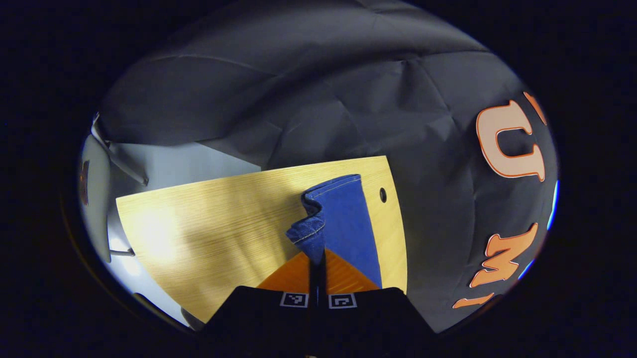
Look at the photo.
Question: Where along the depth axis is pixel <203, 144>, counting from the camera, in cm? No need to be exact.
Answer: Approx. 77 cm

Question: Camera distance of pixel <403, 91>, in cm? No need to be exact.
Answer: Approx. 47 cm

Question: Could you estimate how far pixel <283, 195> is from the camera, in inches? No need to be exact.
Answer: Approx. 11 in

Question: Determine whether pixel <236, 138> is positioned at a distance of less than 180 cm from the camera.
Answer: Yes

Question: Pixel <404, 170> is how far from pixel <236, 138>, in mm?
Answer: Approx. 894 mm

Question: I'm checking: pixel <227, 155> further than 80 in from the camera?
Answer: No

